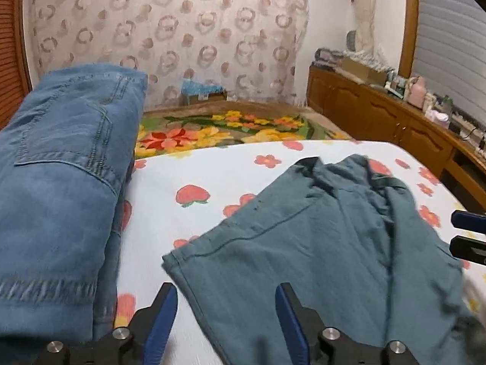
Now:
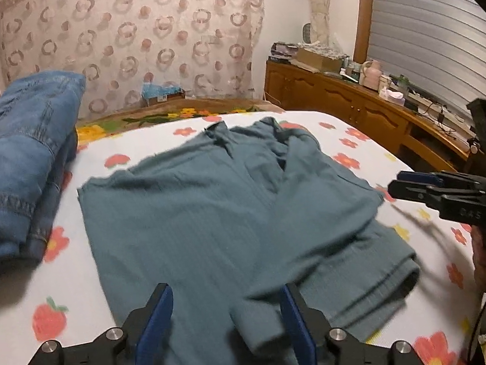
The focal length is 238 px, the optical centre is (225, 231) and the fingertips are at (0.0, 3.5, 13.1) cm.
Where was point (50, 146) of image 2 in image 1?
[112, 184]
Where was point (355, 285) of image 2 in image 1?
out of view
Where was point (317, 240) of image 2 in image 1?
[431, 336]
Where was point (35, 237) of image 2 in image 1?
[101, 322]
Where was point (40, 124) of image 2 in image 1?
[94, 148]
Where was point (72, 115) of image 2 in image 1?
[135, 129]
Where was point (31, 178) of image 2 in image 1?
[91, 242]
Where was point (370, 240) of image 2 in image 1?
[462, 330]
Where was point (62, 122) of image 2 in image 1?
[124, 142]
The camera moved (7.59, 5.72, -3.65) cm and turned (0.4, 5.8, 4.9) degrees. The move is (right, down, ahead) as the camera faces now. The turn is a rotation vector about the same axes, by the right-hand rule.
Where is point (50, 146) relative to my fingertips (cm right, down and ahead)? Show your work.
Same point in image 1: (112, 184)
Lens distortion: too large to triangulate
Estimated depth ≈ 16.7 cm
Right of the camera ≈ -16.4 cm
Down from the camera ≈ -8.0 cm
Offset = (right, down, depth) − fingertips = (-16.4, -8.0, 16.7) − (0.0, 3.5, 13.1) = (-16.4, -11.5, 3.6) cm
Is that point where the fingertips would close? no
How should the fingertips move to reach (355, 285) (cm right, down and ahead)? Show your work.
Same point in image 1: out of view, so can't triangulate
Estimated depth ≈ 13.6 cm
Right of the camera ≈ 8.6 cm
Down from the camera ≈ 3.5 cm
Offset = (right, down, depth) − fingertips = (8.6, 3.5, 13.6) − (0.0, 3.5, 13.1) = (8.6, 0.0, 0.5) cm
Is that point where the fingertips would close? no
